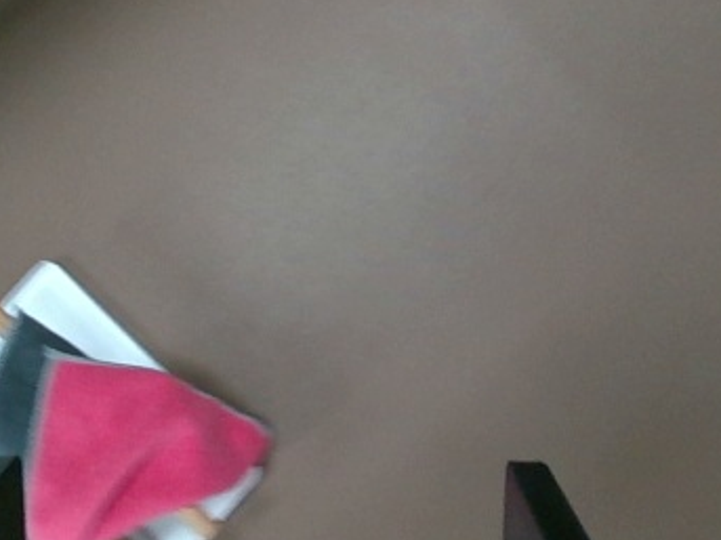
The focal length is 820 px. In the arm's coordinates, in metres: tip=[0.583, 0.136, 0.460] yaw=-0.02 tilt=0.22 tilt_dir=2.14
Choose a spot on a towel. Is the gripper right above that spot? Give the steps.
Towel: pixel (112, 461)
Spot straight below the gripper: (385, 305)
Gap right in the picture ≈ -0.169 m
Gap up in the picture ≈ -0.089 m
Picture right, in the arm's axes = (cos(yaw), sin(yaw)) = (cos(-0.02), sin(-0.02)) = (1.000, -0.020)
Picture up, in the arm's axes = (-sin(yaw), cos(yaw)) = (0.020, 1.000)
Move = gap right × picture right + gap up × picture up = -0.169 × (1.000, -0.020) + (-0.089) × (0.020, 1.000) = (-0.171, -0.086) m
New position = tip + move = (0.583, 0.136) + (-0.171, -0.086) = (0.412, 0.050) m
Length of the move = √((-0.171)² + (-0.086)²) = 0.191 m
Lined up (within 0.02 m)? 0.191 ≥ 0.02, so no
